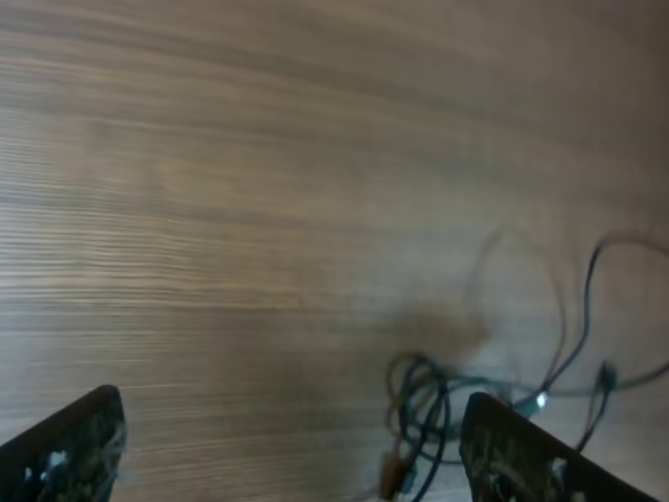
Operator: What distance separates point (593, 181) from the camera?
A. 42 cm
B. 21 cm
Robot: A
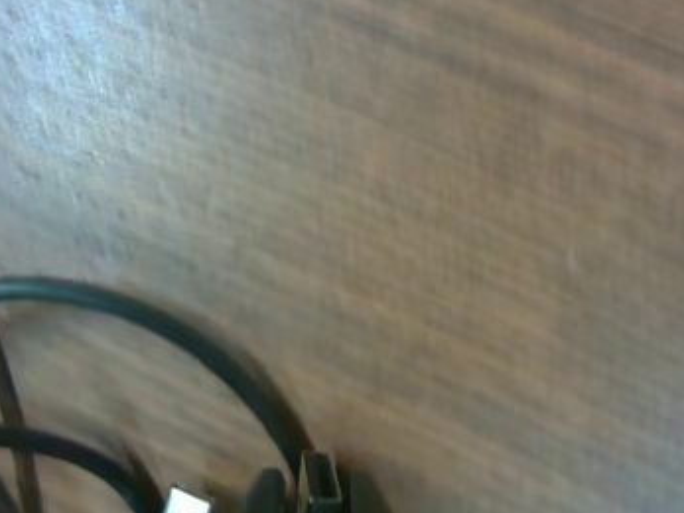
Operator: What distance separates point (671, 409) from the camera?
A. 10 cm
B. 5 cm
Robot: A
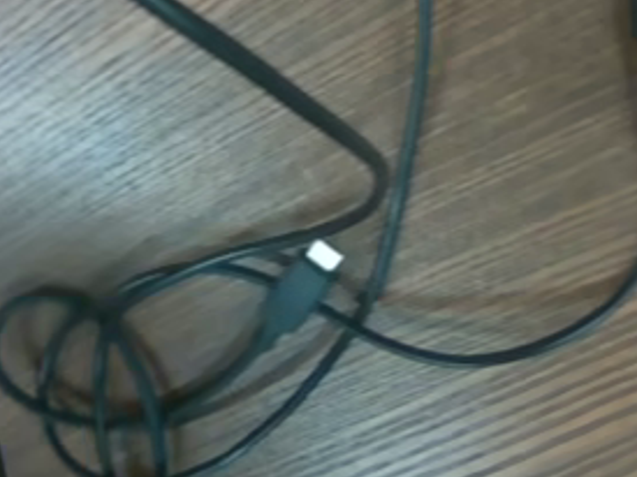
Operator: What distance separates point (589, 144) from the camera?
A. 10 cm
B. 60 cm
C. 18 cm
D. 33 cm
Robot: C
